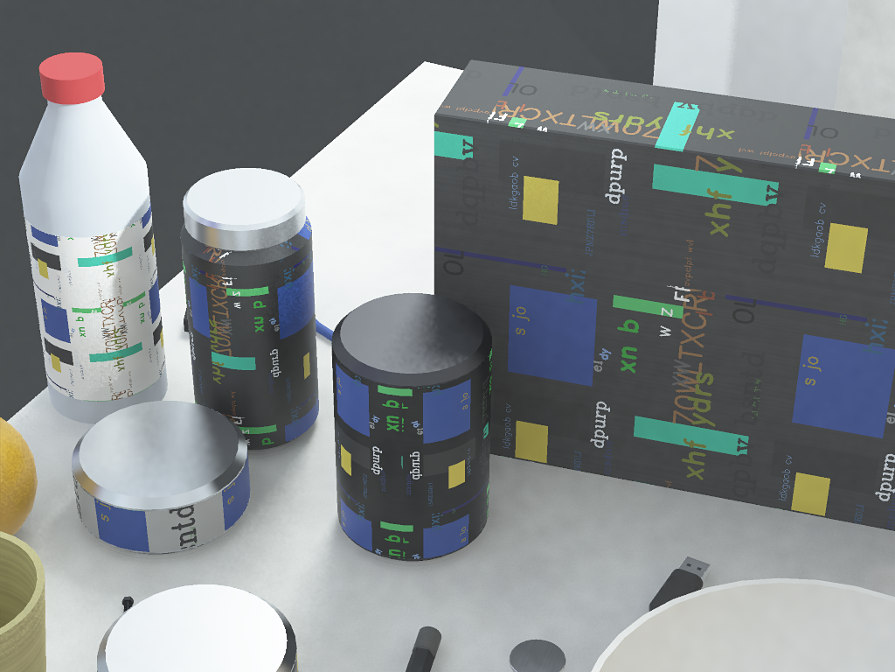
<question>Tell me how far into the scene the jar located at 252,303 sits, measured from the camera. Use cm.</question>
<answer>92.3</answer>
<question>Tell me how far into the scene the can located at 412,425 sits, measured from the camera. Use cm.</question>
<answer>85.9</answer>
<question>What's the depth to the bottle located at 91,249, in cm?</question>
<answer>93.8</answer>
<question>Find the distance between the bottle located at 91,249 and the jar located at 252,303. Use cm.</question>
<answer>8.6</answer>
<question>What depth would a depth sensor at the camera report for point 6,400, in cm?</question>
<answer>213.1</answer>
<question>Point 370,236 closer than 50 cm to the lens?</question>
<answer>No</answer>
